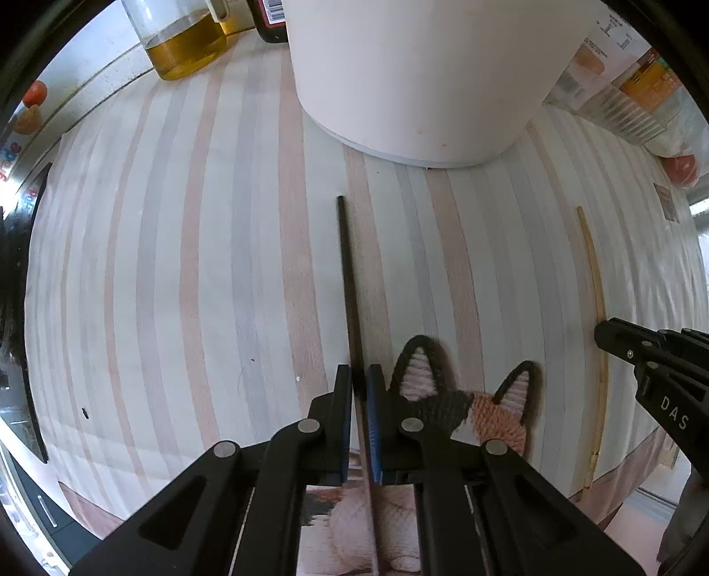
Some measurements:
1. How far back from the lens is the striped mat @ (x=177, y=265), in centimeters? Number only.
12.7
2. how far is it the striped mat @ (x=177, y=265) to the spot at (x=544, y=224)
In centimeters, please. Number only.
23.7
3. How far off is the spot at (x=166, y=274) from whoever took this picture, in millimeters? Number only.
126
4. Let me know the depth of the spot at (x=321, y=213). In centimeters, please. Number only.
13.7
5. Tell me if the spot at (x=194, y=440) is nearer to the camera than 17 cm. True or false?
True
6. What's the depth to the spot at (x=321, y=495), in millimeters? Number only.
120
